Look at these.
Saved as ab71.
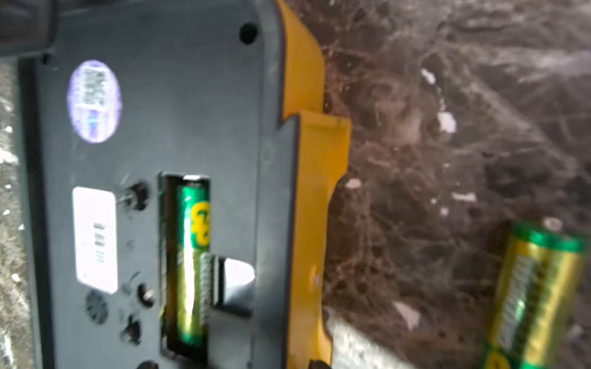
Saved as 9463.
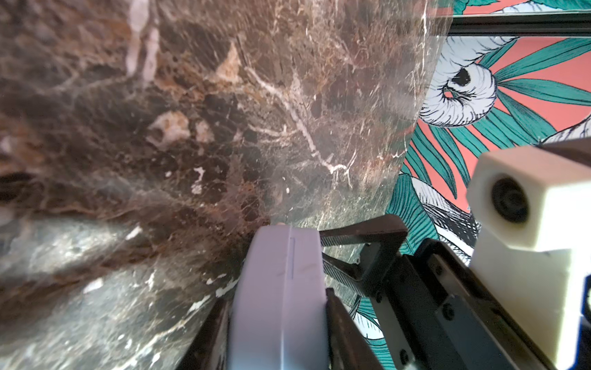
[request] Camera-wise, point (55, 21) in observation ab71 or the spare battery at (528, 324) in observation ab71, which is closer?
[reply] point (55, 21) in observation ab71
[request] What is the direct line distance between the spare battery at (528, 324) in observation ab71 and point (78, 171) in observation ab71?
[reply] approximately 0.131 metres
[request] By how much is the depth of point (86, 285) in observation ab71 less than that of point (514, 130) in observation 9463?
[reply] 0.473 metres
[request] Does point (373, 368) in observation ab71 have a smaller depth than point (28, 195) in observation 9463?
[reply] no
